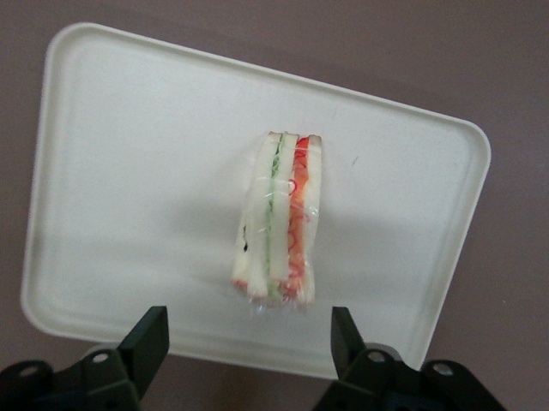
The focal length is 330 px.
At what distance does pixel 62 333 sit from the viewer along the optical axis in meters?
0.302

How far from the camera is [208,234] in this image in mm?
298

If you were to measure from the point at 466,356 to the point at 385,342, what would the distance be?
9.0 cm

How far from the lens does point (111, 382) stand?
95 mm

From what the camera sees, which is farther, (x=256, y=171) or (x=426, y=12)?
(x=426, y=12)

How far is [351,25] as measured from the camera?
0.277 m

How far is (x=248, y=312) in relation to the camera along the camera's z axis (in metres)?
0.315

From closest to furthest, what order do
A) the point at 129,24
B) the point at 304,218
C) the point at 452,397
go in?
the point at 452,397 → the point at 304,218 → the point at 129,24

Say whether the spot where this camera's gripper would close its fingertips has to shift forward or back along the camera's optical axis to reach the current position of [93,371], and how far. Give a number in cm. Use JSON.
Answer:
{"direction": "back", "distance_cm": 6.1}

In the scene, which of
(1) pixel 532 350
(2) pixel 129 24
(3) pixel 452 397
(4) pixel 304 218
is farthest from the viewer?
(1) pixel 532 350

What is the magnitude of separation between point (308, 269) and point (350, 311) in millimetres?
109

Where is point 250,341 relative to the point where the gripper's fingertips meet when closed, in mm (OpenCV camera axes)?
(-14, 75, 157)

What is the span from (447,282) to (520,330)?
4.09 inches

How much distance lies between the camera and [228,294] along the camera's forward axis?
31.0 cm

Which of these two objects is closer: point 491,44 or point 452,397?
point 452,397

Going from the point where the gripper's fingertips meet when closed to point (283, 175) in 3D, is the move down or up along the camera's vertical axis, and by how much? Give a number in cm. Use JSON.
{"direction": "up", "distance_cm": 7.6}

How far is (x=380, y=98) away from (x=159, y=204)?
0.212 meters

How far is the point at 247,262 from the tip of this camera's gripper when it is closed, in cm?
8.4

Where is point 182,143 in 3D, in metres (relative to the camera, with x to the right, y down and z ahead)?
(-0.080, -0.057, 0.282)

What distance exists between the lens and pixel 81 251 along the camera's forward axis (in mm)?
292

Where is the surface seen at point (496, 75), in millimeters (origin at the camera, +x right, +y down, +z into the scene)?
(195, -119, 294)

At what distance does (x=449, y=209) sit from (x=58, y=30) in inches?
14.47

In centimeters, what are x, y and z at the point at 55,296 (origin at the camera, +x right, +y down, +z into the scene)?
(-20.0, 7.8, 29.8)

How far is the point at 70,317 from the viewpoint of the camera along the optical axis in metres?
0.303

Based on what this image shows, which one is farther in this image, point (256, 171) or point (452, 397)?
point (256, 171)

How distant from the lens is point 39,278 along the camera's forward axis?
0.294m

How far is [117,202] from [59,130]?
0.241 ft
